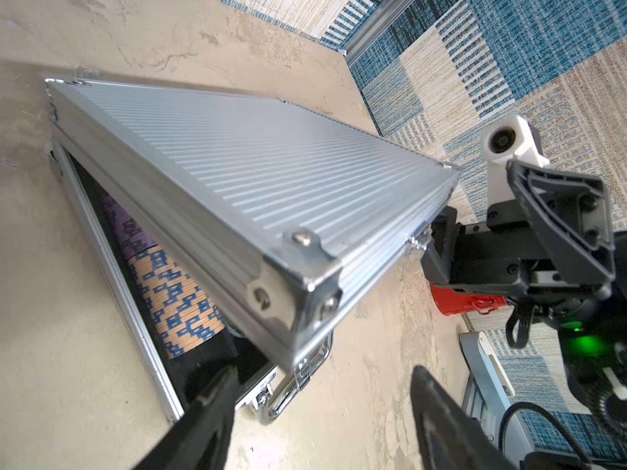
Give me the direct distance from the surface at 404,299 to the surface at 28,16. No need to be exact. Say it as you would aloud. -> fifty-one centimetres
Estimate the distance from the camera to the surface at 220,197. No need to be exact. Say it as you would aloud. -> nine centimetres
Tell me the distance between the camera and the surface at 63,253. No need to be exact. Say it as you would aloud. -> eighteen centimetres
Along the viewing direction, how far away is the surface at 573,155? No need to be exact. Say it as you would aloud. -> forty-three centimetres
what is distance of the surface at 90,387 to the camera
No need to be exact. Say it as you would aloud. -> seventeen centimetres
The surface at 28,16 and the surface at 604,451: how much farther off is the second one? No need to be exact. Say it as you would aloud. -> thirty-one centimetres
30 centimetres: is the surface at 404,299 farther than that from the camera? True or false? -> true
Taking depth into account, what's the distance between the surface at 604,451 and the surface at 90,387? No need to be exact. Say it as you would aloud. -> eighty-seven centimetres
